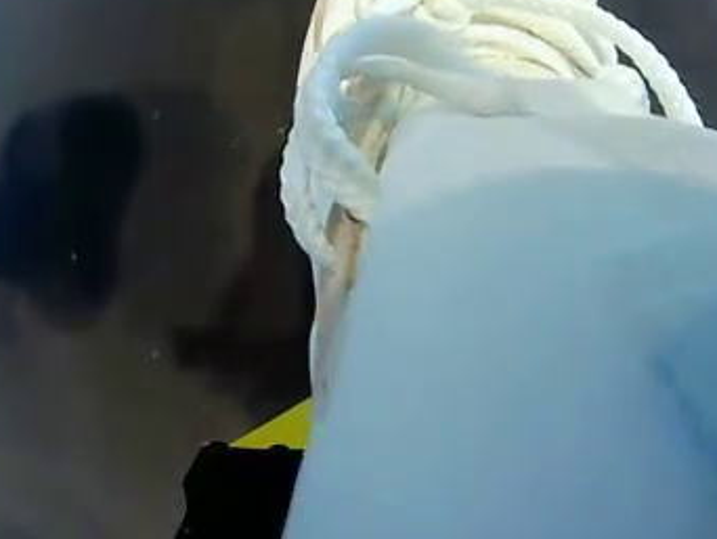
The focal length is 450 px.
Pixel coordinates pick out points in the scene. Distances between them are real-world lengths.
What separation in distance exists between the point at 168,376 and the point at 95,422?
5.6cm

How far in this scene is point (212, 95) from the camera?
0.166 metres

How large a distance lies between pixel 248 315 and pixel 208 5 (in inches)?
5.37

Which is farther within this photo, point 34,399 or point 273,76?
point 34,399

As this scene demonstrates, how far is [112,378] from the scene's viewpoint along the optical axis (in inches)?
7.06

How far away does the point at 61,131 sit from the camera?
172 millimetres

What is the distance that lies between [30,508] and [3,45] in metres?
0.286

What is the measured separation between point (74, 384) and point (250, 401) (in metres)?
0.095

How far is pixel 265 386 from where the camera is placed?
0.174 meters

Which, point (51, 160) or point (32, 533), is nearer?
point (51, 160)

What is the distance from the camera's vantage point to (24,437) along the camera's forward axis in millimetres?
188

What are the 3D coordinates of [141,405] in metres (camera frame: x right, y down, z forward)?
(-0.098, 0.064, 0.179)

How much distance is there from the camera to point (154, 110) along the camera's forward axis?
0.168 metres

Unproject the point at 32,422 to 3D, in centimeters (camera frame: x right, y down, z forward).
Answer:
(-17.7, 9.0, 18.6)

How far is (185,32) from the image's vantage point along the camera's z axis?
0.164 metres

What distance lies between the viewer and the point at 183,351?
0.576 ft

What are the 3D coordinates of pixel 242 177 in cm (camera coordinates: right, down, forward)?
(-4.6, -3.6, 16.8)

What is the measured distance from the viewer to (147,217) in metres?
0.172

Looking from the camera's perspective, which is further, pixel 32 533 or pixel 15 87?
pixel 32 533

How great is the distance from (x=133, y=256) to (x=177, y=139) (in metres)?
0.054

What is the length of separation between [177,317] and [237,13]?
13.3 centimetres
